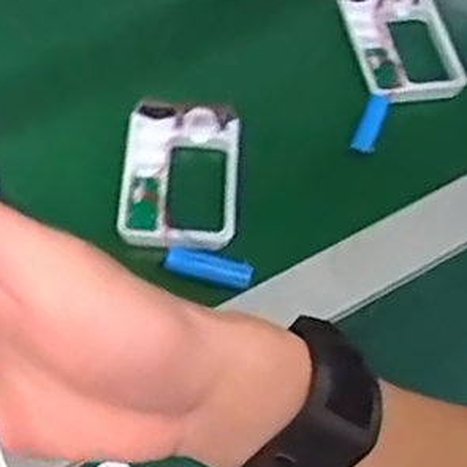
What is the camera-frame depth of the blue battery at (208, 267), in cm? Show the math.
Opposite edges: (164, 257), (253, 280)
Real size across the view ≈ 5.3 cm
Apparent size = √((253 - 164)² + (280 - 257)²) = 92 px
Focal length ≈ 890 px
Depth = focal length · real size / apparent size = 890 · 5.3 / 92 = 51.3 cm
